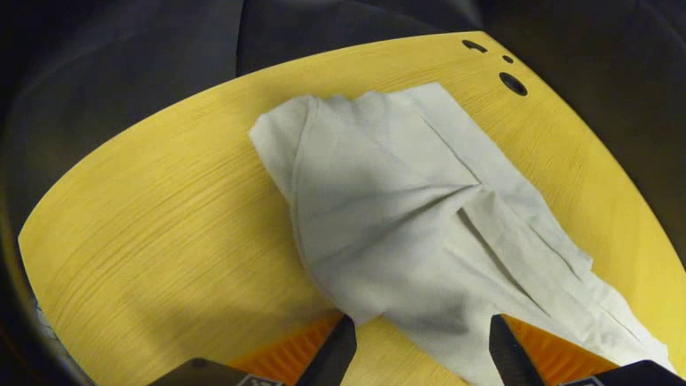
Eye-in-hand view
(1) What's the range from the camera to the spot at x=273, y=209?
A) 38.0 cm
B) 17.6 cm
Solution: B) 17.6 cm
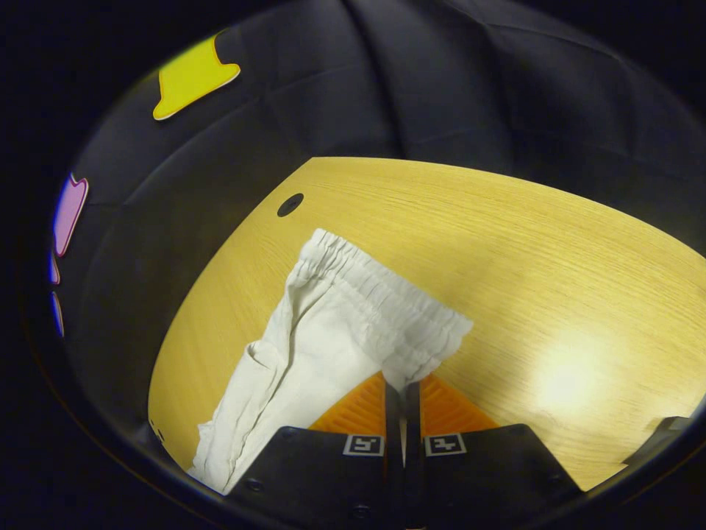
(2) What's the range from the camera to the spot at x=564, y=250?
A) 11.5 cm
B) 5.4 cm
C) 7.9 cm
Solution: A) 11.5 cm
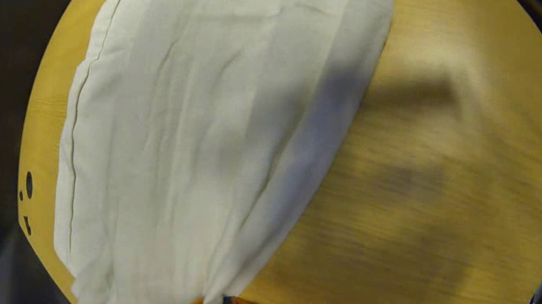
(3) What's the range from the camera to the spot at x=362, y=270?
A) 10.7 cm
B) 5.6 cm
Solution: A) 10.7 cm
